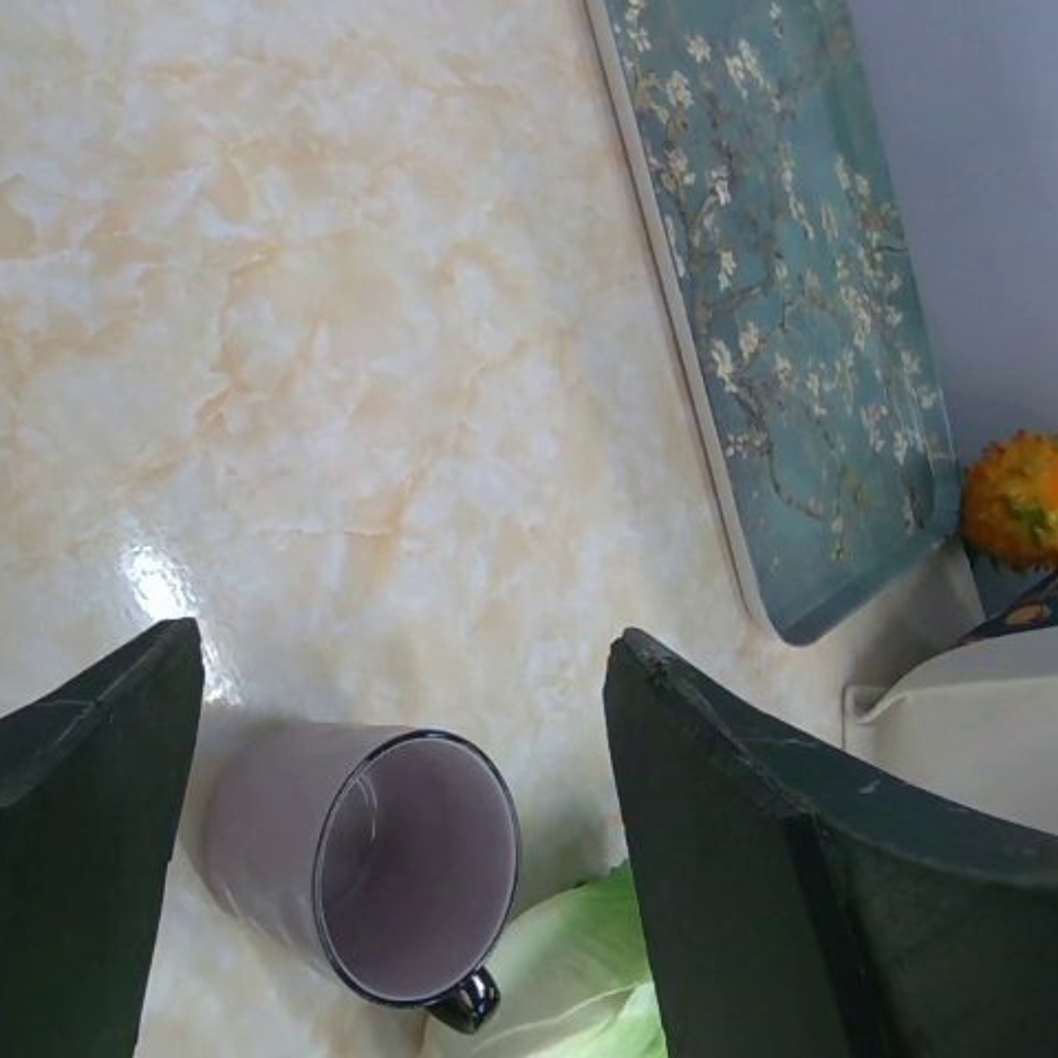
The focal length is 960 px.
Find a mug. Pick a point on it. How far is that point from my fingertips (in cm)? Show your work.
Where the fingertips would meet: at (394, 653), depth ≈ 14.9 cm
Mug: at (362, 832), depth ≈ 40.0 cm
Forward = object depth - fingertip depth = 40.0 - 14.9 = 25.1 cm
Right of the fingertips ≈ -1.3 cm
Down from the fingertips ≈ 10.8 cm
Straight-line distance = √(forward² + right² + down²) = √(25.1² + (-1.3)² + 10.8²) = 27.4 cm
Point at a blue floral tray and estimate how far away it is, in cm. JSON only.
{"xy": [732, 71], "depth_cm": 62.7}
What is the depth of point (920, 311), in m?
0.765
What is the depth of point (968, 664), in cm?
63.1
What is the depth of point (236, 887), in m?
0.341
